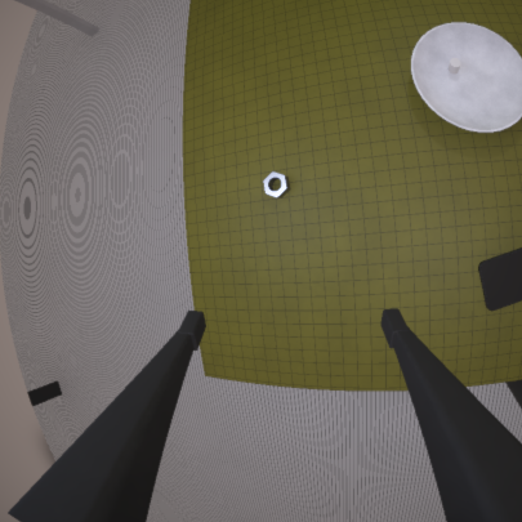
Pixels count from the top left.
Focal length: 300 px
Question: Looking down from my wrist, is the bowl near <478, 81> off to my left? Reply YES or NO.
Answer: NO

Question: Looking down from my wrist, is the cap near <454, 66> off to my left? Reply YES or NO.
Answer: NO

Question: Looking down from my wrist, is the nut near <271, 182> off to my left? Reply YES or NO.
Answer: YES

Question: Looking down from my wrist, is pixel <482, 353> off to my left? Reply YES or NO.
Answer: NO

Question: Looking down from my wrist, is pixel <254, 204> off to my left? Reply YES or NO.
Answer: YES

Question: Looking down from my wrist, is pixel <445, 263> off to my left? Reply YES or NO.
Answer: NO

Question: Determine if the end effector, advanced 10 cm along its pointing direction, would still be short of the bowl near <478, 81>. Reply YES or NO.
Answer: YES

